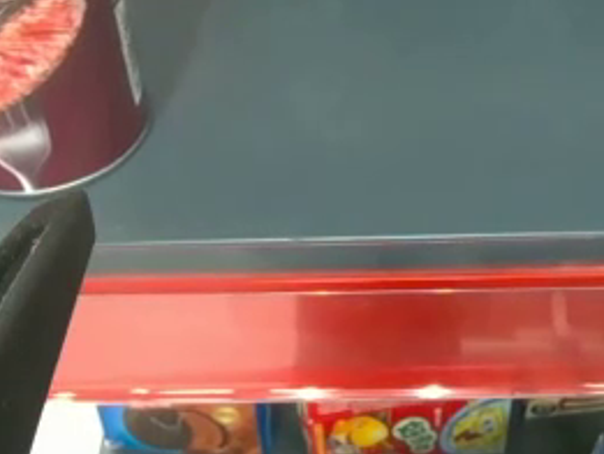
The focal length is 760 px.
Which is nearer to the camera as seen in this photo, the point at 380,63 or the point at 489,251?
the point at 489,251

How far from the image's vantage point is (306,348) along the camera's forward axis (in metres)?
0.213

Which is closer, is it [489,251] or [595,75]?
[489,251]

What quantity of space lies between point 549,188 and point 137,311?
0.406ft

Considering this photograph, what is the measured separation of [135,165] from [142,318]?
5.1 cm

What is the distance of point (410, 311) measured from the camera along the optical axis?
0.207 meters

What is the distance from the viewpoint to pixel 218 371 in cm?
21.8

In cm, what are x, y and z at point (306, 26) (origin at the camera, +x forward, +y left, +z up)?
(28.1, -0.2, 7.3)

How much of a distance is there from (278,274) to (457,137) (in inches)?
2.91

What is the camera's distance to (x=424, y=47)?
0.268 meters

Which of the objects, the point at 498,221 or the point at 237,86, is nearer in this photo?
the point at 498,221

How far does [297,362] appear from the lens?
0.215 m

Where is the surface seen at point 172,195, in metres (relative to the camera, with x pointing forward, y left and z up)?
(0.227, 0.038, 0.009)

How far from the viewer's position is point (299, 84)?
10.21 inches

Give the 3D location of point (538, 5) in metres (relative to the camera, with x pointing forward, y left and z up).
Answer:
(0.282, -0.088, 0.082)

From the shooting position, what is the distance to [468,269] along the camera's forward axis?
0.207 metres

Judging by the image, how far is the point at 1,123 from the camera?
216mm

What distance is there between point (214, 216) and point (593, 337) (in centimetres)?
11.3

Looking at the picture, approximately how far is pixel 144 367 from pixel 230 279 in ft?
0.124

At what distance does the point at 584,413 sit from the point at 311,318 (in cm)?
47.1

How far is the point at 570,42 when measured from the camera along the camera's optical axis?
10.47 inches
